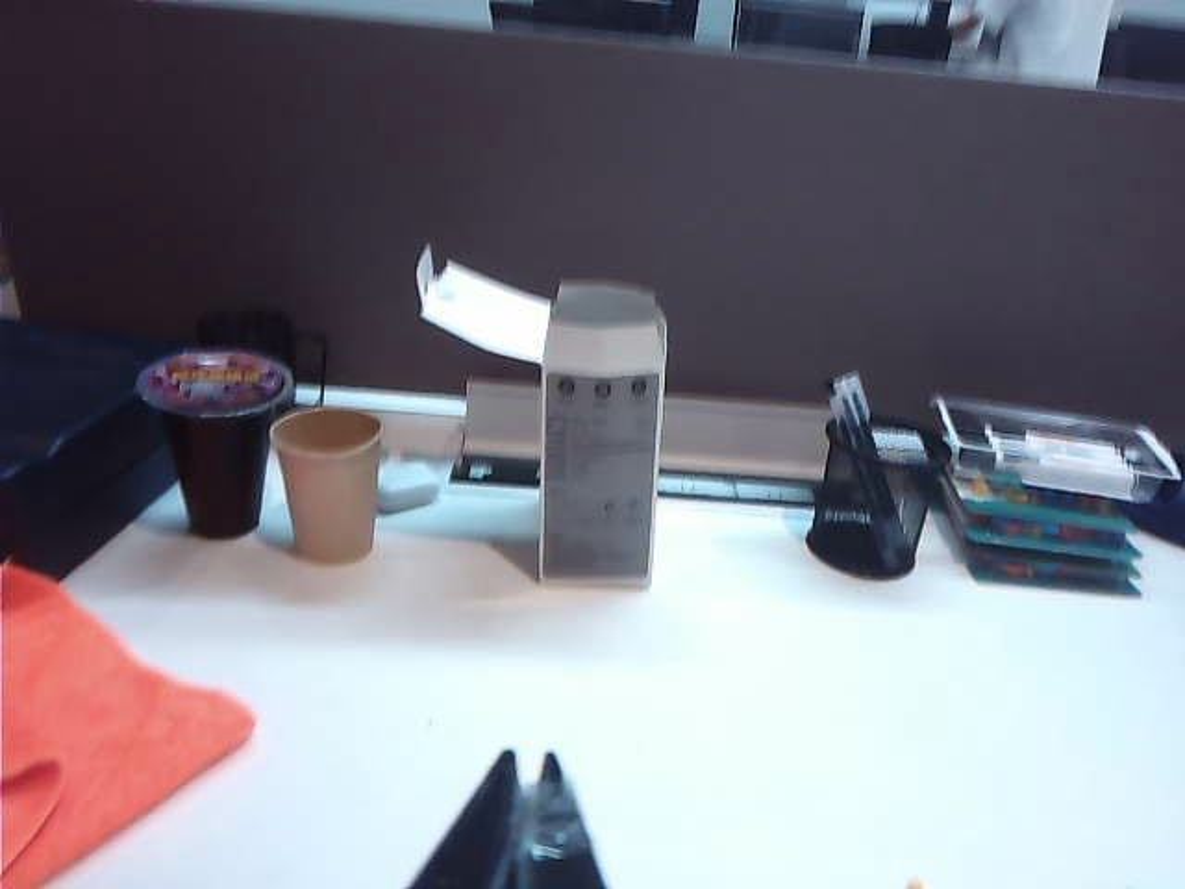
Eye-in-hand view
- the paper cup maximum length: 110 mm
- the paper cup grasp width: 60 mm
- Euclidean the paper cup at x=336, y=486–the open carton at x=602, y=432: 184 mm
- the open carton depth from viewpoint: 539 mm
